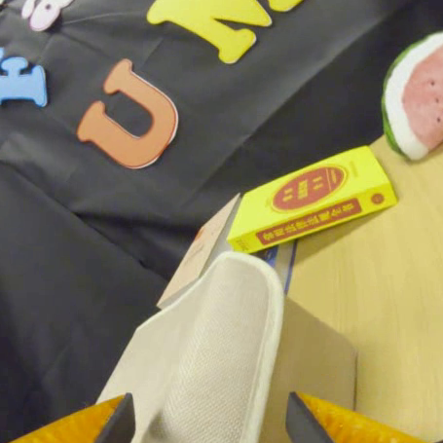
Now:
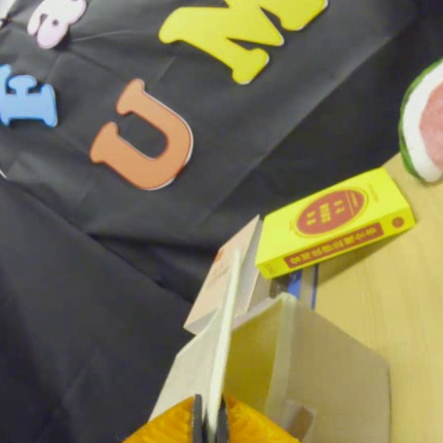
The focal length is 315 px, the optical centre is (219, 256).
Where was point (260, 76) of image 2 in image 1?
[246, 56]
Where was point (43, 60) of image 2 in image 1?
[35, 43]
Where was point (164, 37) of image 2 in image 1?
[151, 18]
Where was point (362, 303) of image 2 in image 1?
[335, 283]
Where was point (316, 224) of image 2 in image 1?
[293, 200]
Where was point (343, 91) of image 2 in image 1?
[331, 70]
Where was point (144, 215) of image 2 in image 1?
[128, 194]
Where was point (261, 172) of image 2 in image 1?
[245, 152]
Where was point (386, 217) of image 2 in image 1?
[364, 193]
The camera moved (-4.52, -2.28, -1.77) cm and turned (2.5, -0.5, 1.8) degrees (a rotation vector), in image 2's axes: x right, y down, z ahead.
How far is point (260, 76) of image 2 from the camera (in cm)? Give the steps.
Same point in image 1: (246, 56)
Lens distortion: too large to triangulate
Depth by eye ≈ 62.7 cm
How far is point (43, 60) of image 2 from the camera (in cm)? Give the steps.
Same point in image 1: (35, 43)
Lens distortion: too large to triangulate
Depth by eye ≈ 68.6 cm
